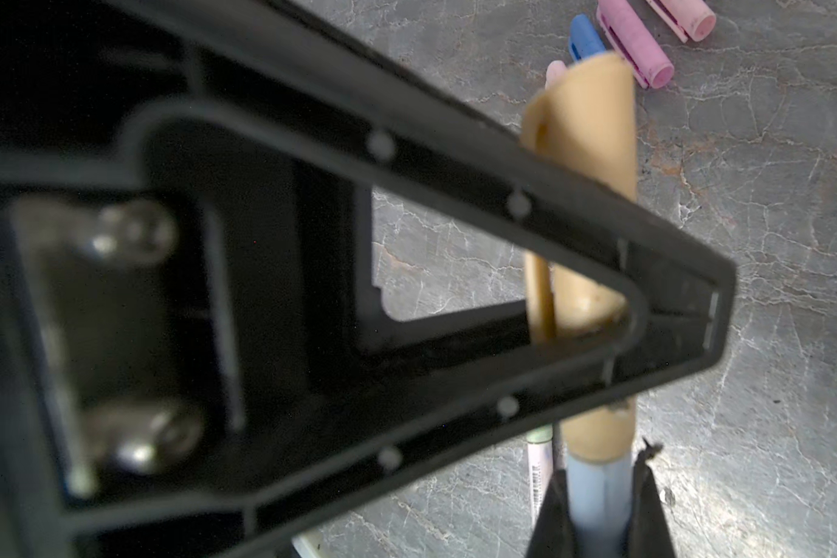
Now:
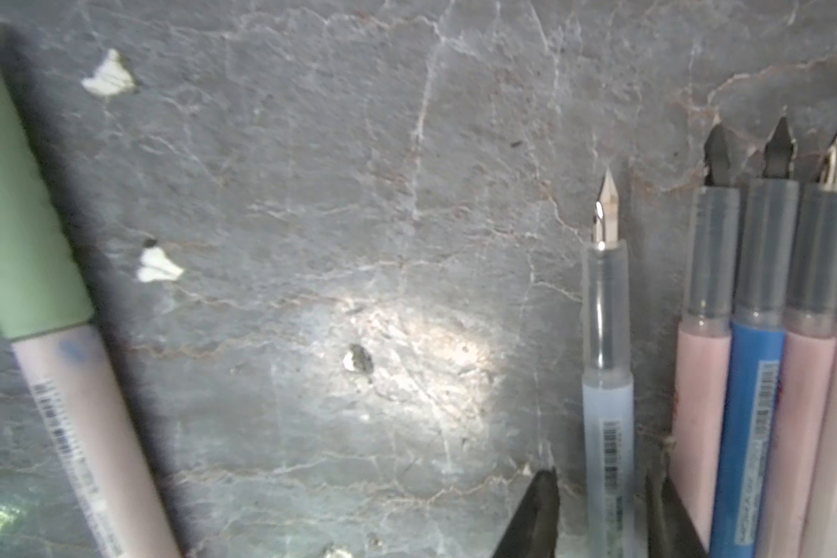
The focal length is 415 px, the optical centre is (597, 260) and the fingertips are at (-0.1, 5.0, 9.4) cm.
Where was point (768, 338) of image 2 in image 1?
out of view
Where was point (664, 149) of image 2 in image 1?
out of view
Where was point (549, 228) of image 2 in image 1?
[792, 454]
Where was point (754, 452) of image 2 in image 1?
out of view
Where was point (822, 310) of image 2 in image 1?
out of view
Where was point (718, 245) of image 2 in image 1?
out of view
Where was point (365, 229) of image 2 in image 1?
[684, 426]
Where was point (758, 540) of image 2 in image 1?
out of view
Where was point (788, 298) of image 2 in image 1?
out of view
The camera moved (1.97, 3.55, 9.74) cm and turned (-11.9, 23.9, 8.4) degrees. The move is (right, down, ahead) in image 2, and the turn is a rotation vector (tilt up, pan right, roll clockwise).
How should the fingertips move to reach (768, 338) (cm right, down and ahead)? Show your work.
Match in image 1: out of view, so can't triangulate
Estimated depth ≈ 9.1 cm
Right of the camera = (x − centre x) × depth ÷ focal length = (768 − 597) × 9.1 ÷ 415 = 3.7 cm
Down from the camera = (y − centre y) × depth ÷ focal length = (338 − 260) × 9.1 ÷ 415 = 1.7 cm
Offset = (right, down, depth) − fingertips = (3.7, 1.7, 9.1) − (-0.1, 5.0, 9.4) = (3.8, -3.3, -0.3) cm
If I closed now, would that point be between the fingertips? no
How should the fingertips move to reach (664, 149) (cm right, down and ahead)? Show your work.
Match in image 1: out of view, so can't triangulate
Estimated depth ≈ 9.6 cm
Right of the camera ≈ 1.6 cm
Down from the camera ≈ -2.4 cm
Offset = (right, down, depth) − fingertips = (1.6, -2.4, 9.6) − (-0.1, 5.0, 9.4) = (1.7, -7.4, 0.2) cm
If I closed now, would that point be between the fingertips? no
